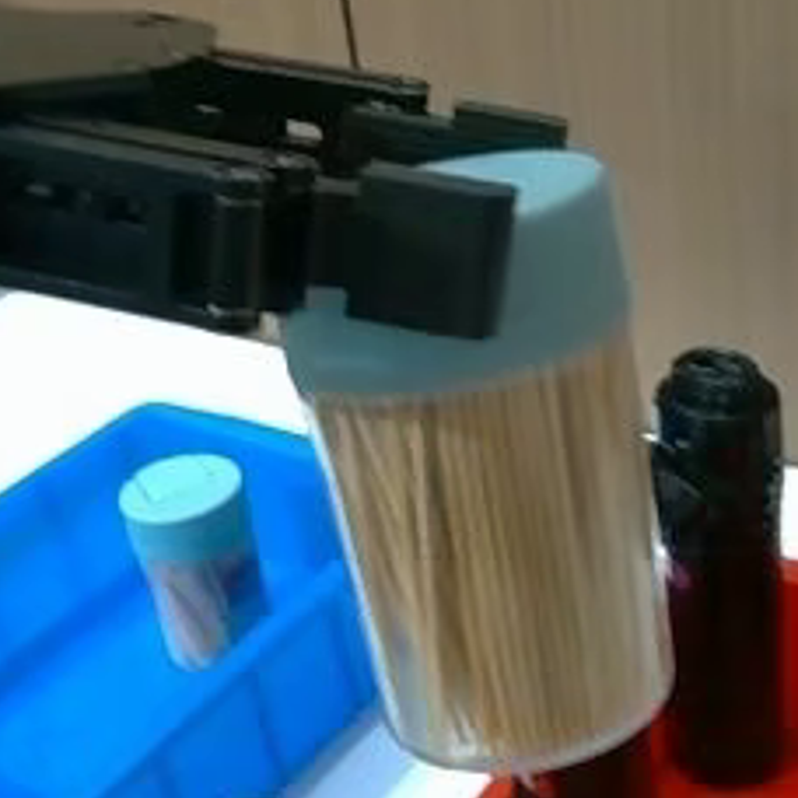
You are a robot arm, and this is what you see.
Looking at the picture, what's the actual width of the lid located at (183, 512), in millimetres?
48 millimetres, roughly.
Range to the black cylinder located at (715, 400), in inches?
It's roughly 17 inches from the lens.
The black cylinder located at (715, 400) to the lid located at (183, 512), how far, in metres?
They're about 0.22 metres apart.
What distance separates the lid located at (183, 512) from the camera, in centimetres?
It's 54 centimetres away.
